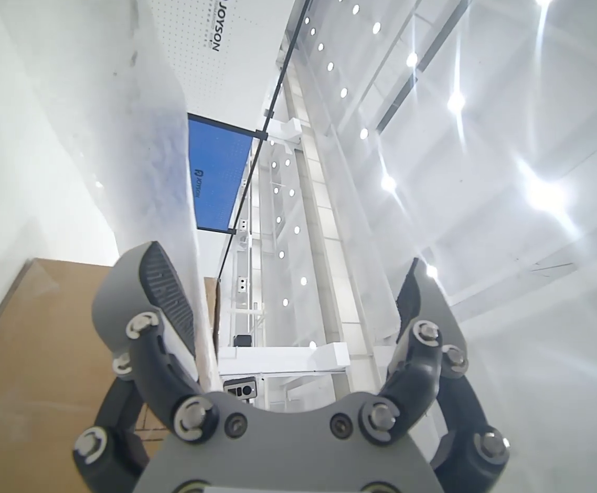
<question>Does the camera see the surface at (x=44, y=198) at a greater distance than the surface at (x=341, y=324)? Yes or no?</question>
<answer>no</answer>
<question>Does the camera see the surface at (x=237, y=155) at a greater distance than the surface at (x=193, y=32)? Yes or no?</question>
<answer>yes</answer>
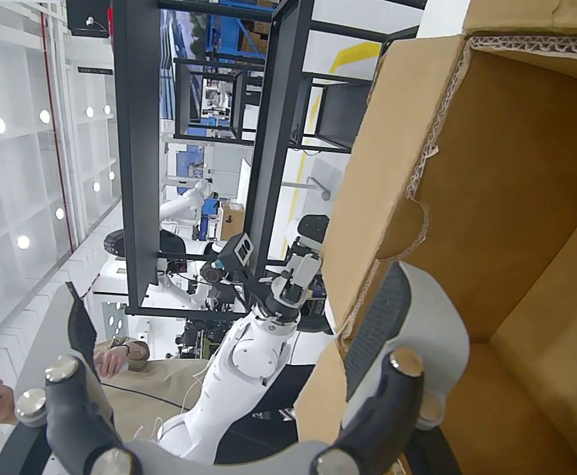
<question>Does the camera see the surface at (x=567, y=270) at a greater distance than the surface at (x=511, y=81)? Yes or no?</question>
<answer>yes</answer>
<question>Does the camera see the surface at (x=547, y=79) at a greater distance than the surface at (x=405, y=364)? Yes or no?</question>
<answer>yes</answer>
